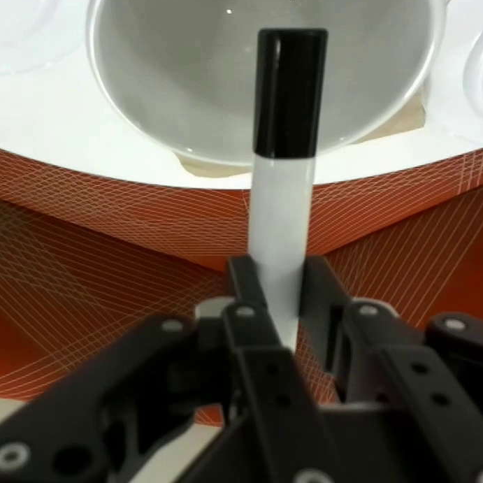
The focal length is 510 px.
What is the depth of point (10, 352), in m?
0.929
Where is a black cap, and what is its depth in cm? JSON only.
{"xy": [291, 47], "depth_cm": 13.2}
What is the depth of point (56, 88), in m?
0.317
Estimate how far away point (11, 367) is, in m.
0.928
